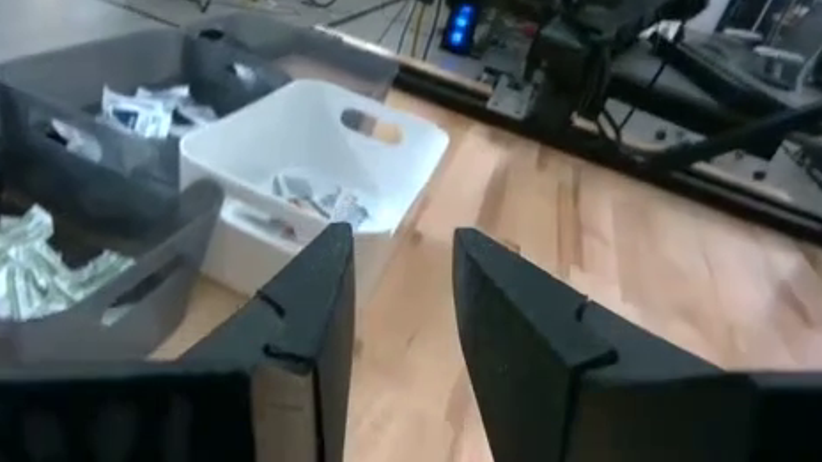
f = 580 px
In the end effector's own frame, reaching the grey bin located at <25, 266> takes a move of 0.18 m left, 0.10 m down and 0.15 m forward.
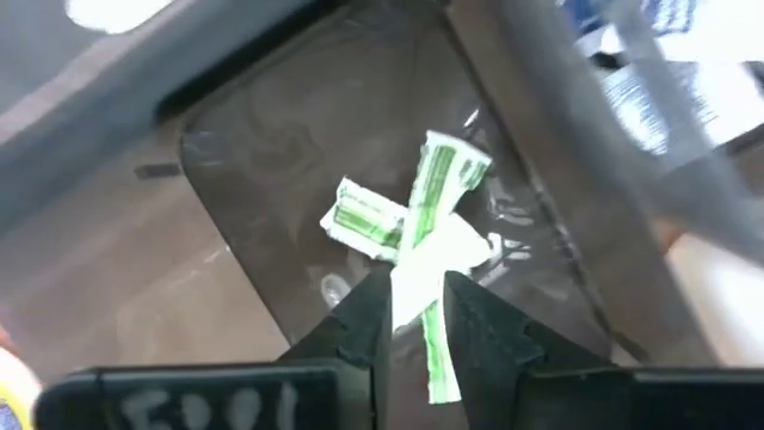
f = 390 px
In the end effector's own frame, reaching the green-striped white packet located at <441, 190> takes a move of 0.01 m right, 0.02 m up and 0.04 m forward.
